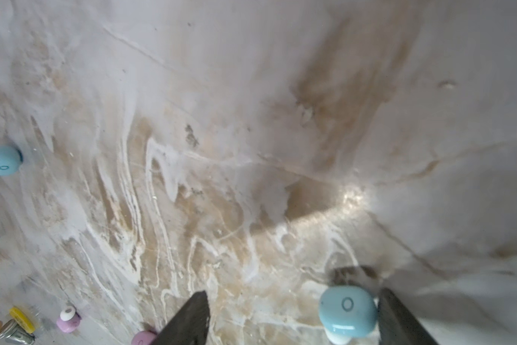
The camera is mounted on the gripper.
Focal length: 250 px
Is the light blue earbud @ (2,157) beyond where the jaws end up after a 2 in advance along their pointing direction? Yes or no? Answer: yes
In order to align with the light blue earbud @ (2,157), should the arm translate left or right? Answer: left
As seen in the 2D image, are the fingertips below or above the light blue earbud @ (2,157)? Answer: below
